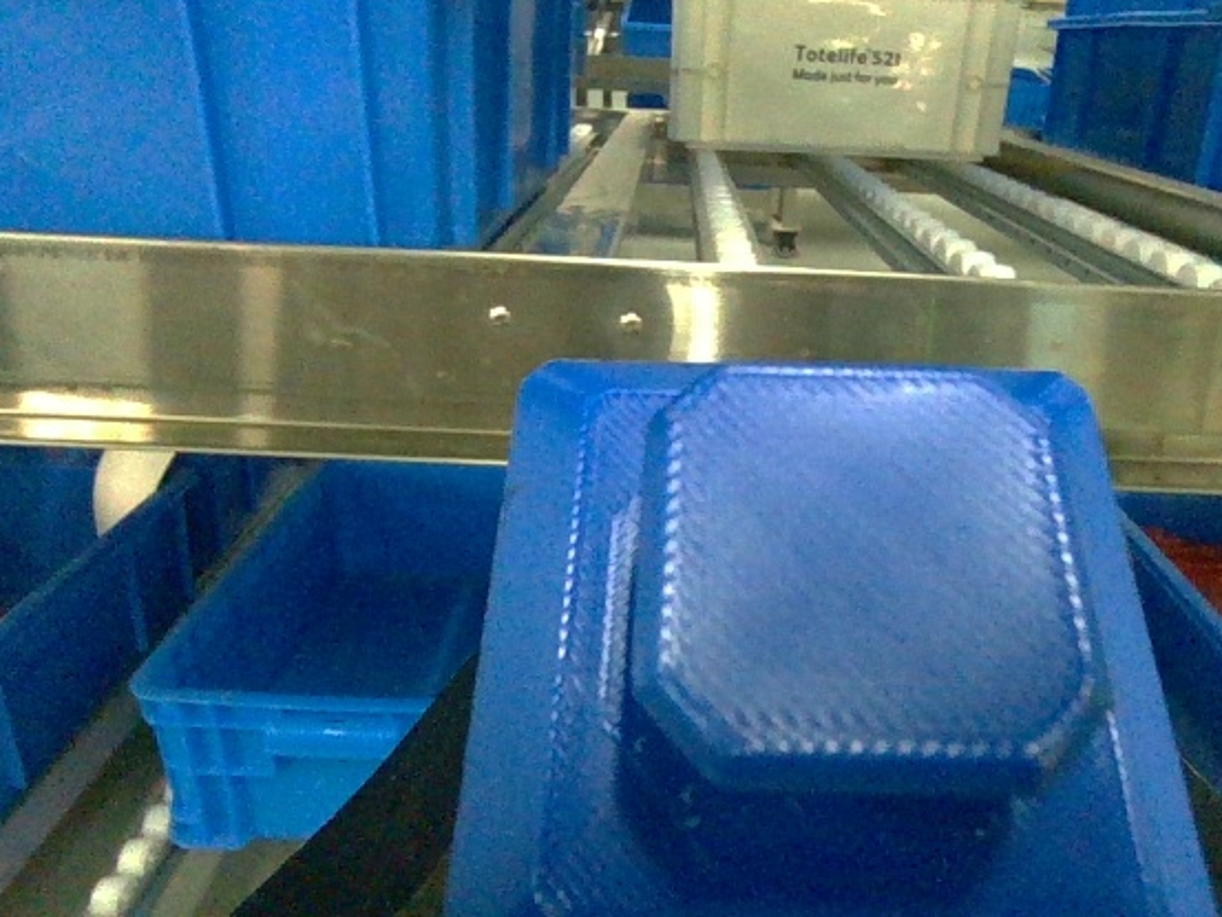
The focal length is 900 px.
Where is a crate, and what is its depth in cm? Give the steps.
Pixel: (862, 45)
Edges: (674, 38), (1012, 54)
Size in pixels = sqrt((1012 - 674)^2 + (54 - 38)^2) = 338 px
True size: about 37.7 cm
Distance from the camera = focal length * true size / size in pixels = 900 * 37.7 / 338 = 100.4 cm
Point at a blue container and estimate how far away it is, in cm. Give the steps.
Pixel: (794, 675)
Edges: (485, 640), (1145, 640)
Size in pixels = 1145 - 485 = 660 px
True size: about 4.7 cm
Distance from the camera = focal length * true size / size in pixels = 900 * 4.7 / 660 = 6.4 cm
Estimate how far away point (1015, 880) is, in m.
0.06
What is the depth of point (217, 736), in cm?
67.8
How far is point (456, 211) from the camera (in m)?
0.41
